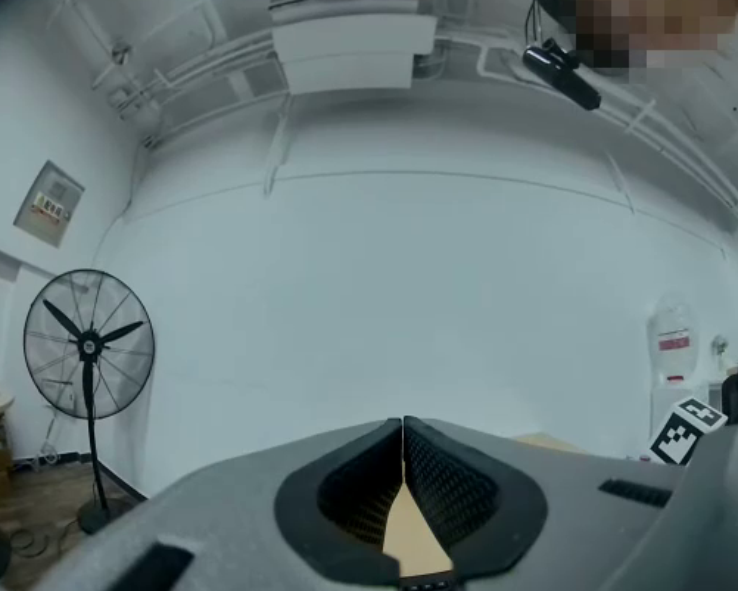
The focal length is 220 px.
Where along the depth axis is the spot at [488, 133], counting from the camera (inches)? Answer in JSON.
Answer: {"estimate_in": 49.7}
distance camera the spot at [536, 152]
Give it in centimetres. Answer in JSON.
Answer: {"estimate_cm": 118.1}
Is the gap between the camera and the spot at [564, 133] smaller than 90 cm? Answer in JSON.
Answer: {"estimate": false}
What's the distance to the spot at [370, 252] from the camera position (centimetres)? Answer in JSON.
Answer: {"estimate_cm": 102.6}
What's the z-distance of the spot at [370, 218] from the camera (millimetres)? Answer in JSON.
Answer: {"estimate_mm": 1084}
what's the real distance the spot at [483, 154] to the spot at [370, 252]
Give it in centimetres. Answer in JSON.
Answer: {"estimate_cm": 103.1}
